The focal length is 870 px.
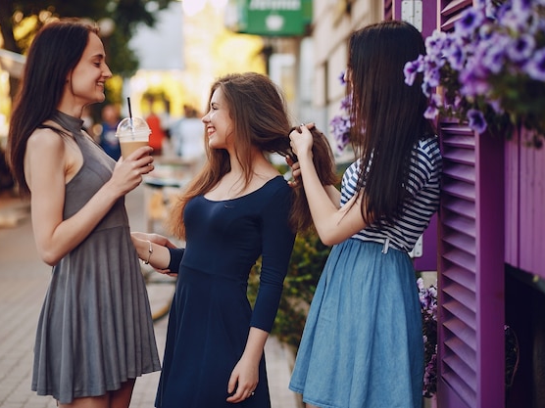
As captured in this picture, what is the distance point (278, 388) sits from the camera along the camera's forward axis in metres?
5.92

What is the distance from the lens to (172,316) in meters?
3.45

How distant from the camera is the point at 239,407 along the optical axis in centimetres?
323

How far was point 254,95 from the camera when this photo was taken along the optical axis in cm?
339

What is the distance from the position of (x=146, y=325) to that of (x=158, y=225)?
12.0 metres

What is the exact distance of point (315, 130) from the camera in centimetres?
333

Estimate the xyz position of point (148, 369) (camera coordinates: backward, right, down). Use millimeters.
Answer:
(-3452, -490, 654)

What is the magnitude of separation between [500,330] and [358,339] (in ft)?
1.59

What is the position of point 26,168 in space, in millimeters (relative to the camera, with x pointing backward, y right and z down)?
(-3194, -896, -129)

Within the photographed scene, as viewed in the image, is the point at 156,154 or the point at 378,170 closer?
the point at 378,170

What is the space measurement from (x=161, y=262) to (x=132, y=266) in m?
0.29

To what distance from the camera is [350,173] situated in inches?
124

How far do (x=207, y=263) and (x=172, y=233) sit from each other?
651 millimetres

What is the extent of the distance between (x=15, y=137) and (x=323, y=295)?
1.27 m

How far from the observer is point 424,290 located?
404cm

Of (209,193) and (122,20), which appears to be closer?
(209,193)

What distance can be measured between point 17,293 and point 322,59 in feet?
29.2

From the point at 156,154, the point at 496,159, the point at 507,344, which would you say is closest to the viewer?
the point at 496,159

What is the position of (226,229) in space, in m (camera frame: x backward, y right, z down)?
(-3.25, -0.17, 0.09)

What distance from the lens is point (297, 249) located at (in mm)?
6401

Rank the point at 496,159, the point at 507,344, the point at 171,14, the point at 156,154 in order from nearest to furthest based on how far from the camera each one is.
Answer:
the point at 496,159 < the point at 507,344 < the point at 156,154 < the point at 171,14

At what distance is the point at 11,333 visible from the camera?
7.85 m

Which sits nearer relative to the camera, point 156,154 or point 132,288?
point 132,288
